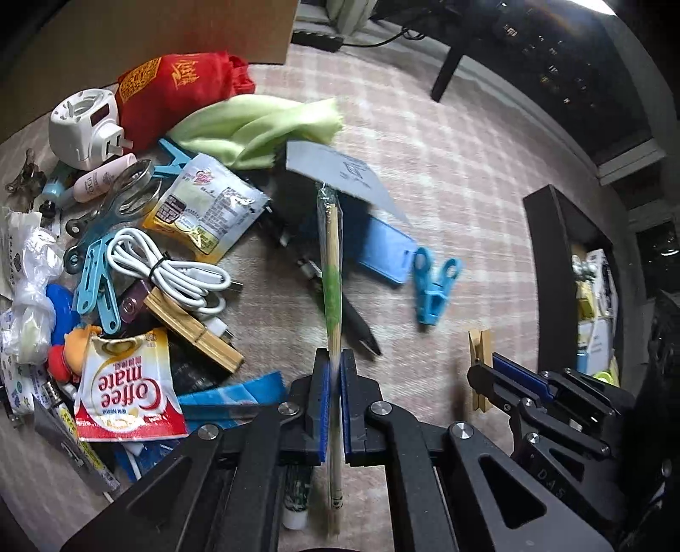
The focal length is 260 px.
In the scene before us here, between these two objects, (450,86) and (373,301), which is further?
(450,86)

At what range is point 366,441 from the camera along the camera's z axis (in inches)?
2.51

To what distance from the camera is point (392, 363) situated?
0.158m

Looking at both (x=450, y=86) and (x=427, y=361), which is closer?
(x=427, y=361)

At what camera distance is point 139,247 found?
0.110 metres

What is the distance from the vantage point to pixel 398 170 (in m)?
0.186

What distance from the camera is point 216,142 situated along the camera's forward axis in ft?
0.439

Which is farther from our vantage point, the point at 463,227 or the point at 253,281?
the point at 463,227

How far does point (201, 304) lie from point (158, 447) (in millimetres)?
82

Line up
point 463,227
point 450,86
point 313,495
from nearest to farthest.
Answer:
point 313,495 → point 463,227 → point 450,86

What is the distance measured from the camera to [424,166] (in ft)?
0.642

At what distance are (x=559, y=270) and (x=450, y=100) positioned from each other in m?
0.233

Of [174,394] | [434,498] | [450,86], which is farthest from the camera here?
[450,86]

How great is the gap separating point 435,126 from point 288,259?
0.204m

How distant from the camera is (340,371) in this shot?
0.342 ft

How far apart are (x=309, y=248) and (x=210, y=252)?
0.057 meters

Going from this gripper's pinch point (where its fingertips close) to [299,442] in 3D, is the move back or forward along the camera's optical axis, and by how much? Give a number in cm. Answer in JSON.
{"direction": "back", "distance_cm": 6.6}

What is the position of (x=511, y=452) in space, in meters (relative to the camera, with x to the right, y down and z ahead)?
(0.176, 0.166, 0.177)

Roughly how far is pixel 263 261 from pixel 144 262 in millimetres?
69

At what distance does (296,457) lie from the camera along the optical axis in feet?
0.198

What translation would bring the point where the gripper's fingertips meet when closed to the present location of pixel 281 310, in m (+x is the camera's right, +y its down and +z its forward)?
(-0.030, -0.022, 0.014)

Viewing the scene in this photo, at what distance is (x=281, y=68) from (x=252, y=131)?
12.0cm

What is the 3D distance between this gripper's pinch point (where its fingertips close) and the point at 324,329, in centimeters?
2.3

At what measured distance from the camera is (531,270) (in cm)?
21.8

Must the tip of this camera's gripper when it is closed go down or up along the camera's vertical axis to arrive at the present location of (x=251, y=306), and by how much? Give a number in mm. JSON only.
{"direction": "up", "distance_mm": 24}

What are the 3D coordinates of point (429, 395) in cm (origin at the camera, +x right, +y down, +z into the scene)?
(6.5, 7.5, 16.2)

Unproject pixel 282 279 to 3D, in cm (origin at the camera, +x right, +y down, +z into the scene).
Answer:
(-3.0, -0.5, 14.8)
